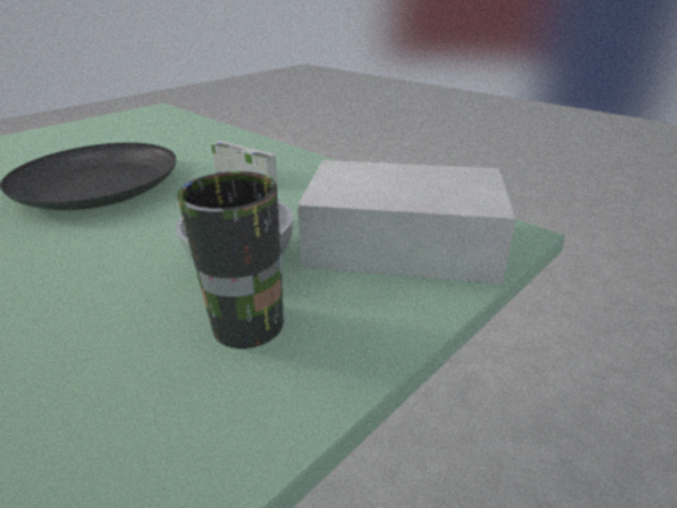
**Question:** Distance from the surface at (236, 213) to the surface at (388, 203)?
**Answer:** 210mm.

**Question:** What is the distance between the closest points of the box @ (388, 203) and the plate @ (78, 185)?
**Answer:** 273mm.

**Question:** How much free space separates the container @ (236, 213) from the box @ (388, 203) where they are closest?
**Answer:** 75mm.

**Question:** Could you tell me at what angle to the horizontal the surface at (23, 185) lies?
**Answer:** 34 degrees.

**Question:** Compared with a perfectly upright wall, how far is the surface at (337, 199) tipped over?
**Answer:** 90 degrees.

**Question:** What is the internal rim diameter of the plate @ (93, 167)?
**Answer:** 264mm.

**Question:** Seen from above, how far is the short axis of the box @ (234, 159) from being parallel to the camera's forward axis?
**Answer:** 36 degrees.

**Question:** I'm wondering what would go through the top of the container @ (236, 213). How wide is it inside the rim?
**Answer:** 77mm.

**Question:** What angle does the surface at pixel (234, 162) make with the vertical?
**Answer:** 0 degrees.

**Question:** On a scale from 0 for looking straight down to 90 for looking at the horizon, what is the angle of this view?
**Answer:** 58 degrees.

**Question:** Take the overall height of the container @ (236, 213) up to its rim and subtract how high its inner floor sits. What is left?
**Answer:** 145mm.

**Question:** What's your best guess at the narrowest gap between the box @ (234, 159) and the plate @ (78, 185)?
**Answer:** 62mm.

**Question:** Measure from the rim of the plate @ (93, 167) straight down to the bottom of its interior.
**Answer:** 29mm.

